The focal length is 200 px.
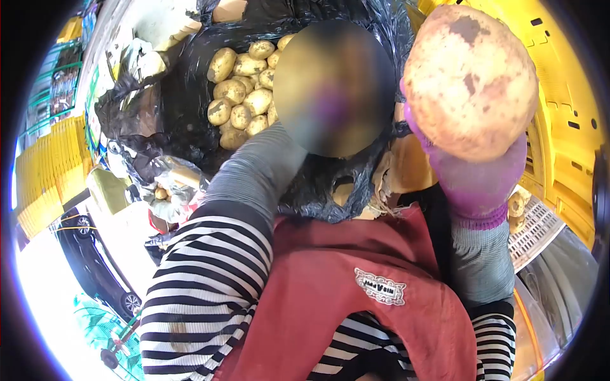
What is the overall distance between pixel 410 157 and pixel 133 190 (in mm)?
1150

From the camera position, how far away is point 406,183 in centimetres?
25.9

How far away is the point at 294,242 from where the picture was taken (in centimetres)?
35.6

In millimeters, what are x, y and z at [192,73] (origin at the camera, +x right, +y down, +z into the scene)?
(-307, -310, 361)

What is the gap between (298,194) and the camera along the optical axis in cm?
34.6

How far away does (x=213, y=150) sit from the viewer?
44.7cm

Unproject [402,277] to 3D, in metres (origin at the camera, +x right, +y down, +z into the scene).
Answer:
(0.101, 0.094, 0.187)

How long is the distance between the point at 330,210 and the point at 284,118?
0.310m

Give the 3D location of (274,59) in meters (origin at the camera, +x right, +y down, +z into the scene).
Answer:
(-0.105, -0.391, 0.459)

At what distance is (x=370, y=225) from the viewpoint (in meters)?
0.331

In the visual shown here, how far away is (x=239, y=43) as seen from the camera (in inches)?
15.31

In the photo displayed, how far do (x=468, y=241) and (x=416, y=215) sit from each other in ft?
0.525

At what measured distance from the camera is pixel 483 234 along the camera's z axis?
144 millimetres

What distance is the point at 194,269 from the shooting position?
124 millimetres

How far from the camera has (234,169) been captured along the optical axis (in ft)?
0.738
